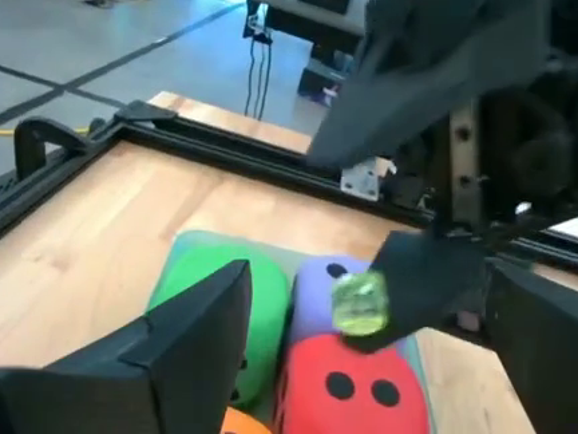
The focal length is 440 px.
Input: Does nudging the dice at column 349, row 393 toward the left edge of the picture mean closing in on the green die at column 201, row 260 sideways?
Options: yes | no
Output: yes
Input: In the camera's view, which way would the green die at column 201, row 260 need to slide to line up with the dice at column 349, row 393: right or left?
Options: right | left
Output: right
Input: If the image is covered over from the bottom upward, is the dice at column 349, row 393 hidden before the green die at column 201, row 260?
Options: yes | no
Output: yes
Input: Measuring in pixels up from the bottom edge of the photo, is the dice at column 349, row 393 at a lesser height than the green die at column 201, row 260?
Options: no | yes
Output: yes
